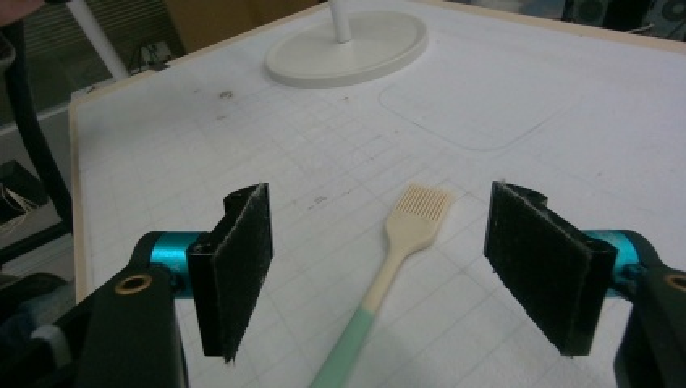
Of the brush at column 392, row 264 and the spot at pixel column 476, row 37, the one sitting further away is the spot at pixel column 476, row 37.
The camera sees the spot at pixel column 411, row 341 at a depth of 17.0 centimetres.
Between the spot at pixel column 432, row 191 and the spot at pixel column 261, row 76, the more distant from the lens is the spot at pixel column 261, row 76.
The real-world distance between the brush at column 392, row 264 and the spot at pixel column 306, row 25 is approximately 48.3 centimetres.
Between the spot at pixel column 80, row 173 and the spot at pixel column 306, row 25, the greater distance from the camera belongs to the spot at pixel column 306, row 25.
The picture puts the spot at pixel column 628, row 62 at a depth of 31.6 centimetres.
